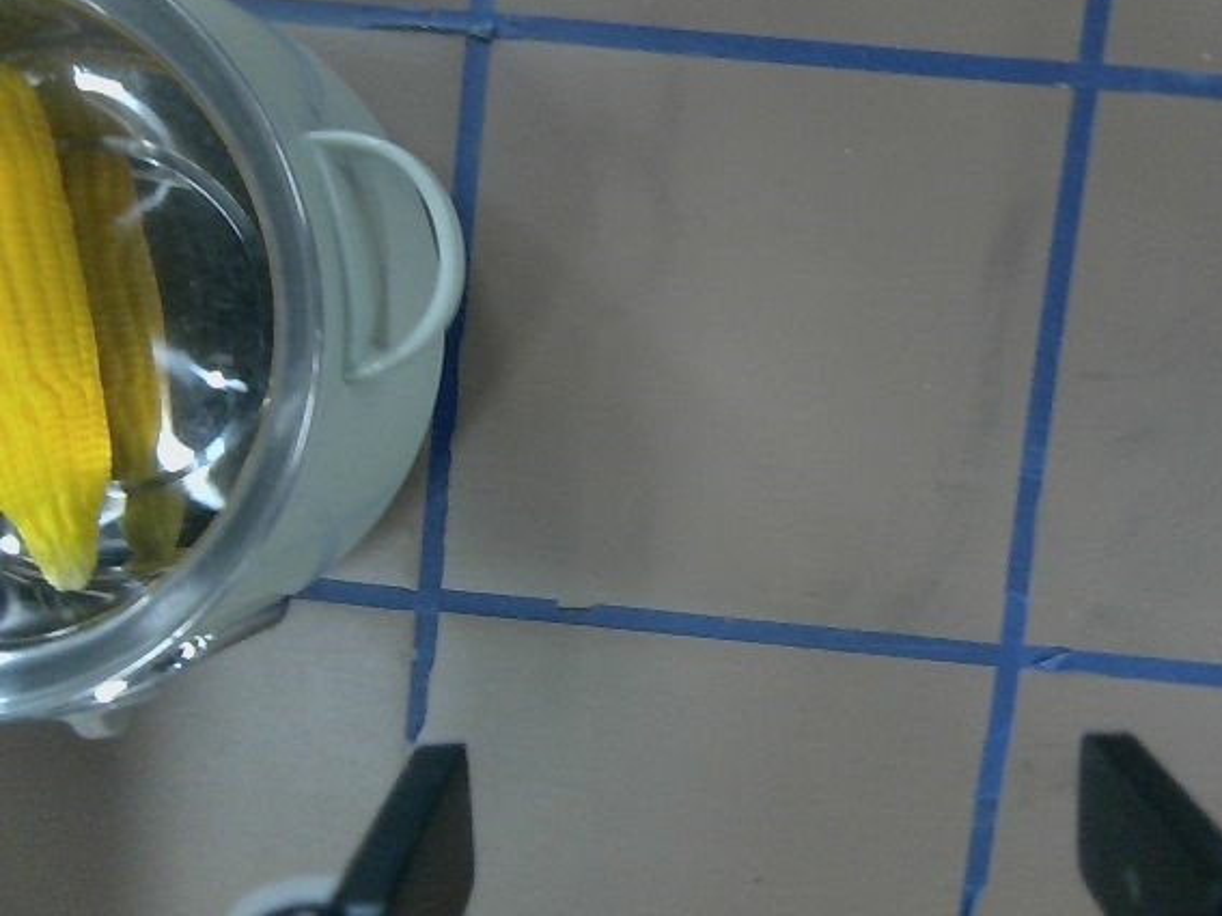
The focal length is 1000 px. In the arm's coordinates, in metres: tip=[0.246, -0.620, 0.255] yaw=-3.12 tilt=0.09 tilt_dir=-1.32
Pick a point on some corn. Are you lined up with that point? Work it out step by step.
Corn: at (54, 432)
Where the gripper would land: (741, 528)
Error right in the image ≈ -0.230 m
Error up in the image ≈ 0.048 m
Image right, in the arm's axes = (cos(yaw), sin(yaw)) = (cos(-3.12), sin(-3.12)) = (-1.000, -0.022)
Image up, in the arm's axes = (-sin(yaw), cos(yaw)) = (0.022, -1.000)
Move = error right × image right + error up × image up = -0.230 × (-1.000, -0.022) + 0.048 × (0.022, -1.000) = (0.231, -0.043) m
Target = tip + move = (0.246, -0.620) + (0.231, -0.043) = (0.477, -0.663) m
Distance to move = √(0.231² + (-0.043)²) = 0.235 m
Lined up (within 0.02 m)? 0.235 ≥ 0.02, so no
